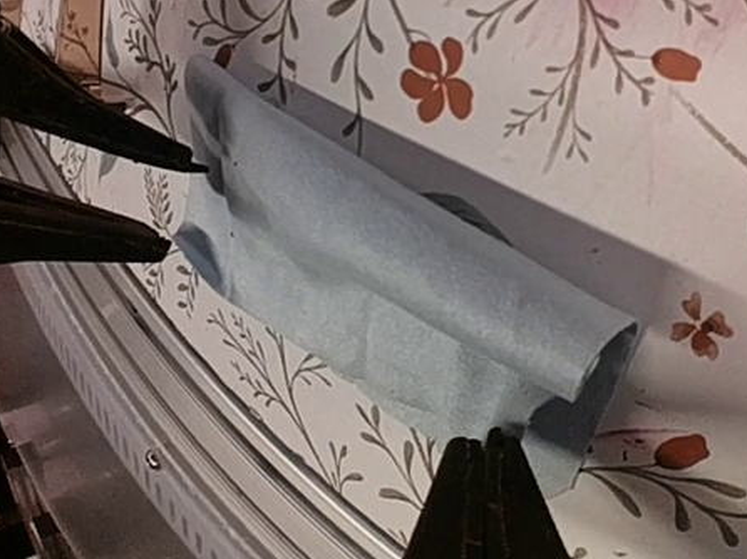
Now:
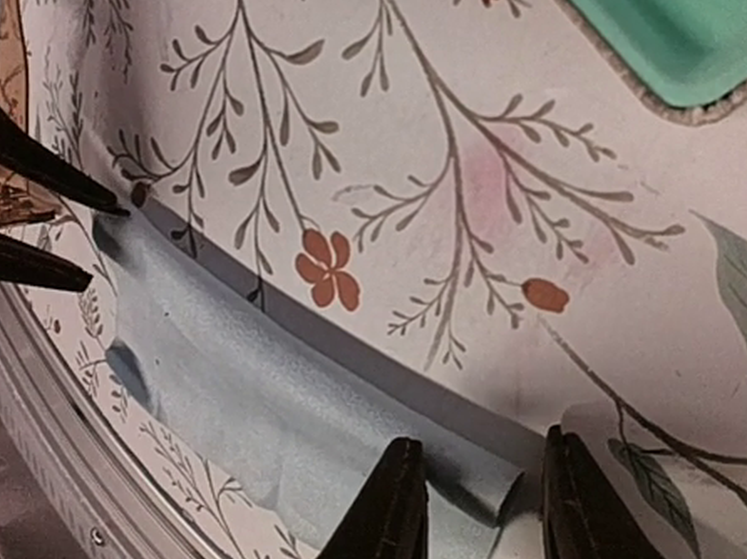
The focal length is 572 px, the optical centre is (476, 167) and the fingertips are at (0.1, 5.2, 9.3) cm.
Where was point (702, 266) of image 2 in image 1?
out of view
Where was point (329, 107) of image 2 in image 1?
out of view
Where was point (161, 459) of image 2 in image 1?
[229, 351]
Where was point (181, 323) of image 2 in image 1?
[260, 186]
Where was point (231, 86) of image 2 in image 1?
out of view
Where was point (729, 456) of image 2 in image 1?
out of view
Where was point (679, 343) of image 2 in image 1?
out of view
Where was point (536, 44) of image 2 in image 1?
out of view
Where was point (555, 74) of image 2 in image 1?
out of view
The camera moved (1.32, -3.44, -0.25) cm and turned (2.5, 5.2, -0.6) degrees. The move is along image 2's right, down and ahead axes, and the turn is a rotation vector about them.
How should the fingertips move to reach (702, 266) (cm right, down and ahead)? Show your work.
Same point in image 1: out of view, so can't triangulate
Depth ≈ 8.3 cm
Right of the camera ≈ 3.5 cm
Down from the camera ≈ 1.5 cm
From the fingertips = (right, down, depth) - fingertips = (3.5, 1.5, 8.3) - (0.1, 5.2, 9.3) = (3.4, -3.7, -1.0) cm
Would the fingertips close on that exact spot? no
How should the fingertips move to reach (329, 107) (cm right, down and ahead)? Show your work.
Same point in image 1: out of view, so can't triangulate
Depth ≈ 11.5 cm
Right of the camera = (x - centre x) * depth / focal length = (329 - 476) * 11.5 / 572 = -3.0 cm
Down from the camera = (y - centre y) * depth / focal length = (107 - 167) * 11.5 / 572 = -1.2 cm
From the fingertips = (right, down, depth) - fingertips = (-3.0, -1.2, 11.5) - (0.1, 5.2, 9.3) = (-3.1, -6.4, 2.2) cm
Would the fingertips close on that exact spot? no
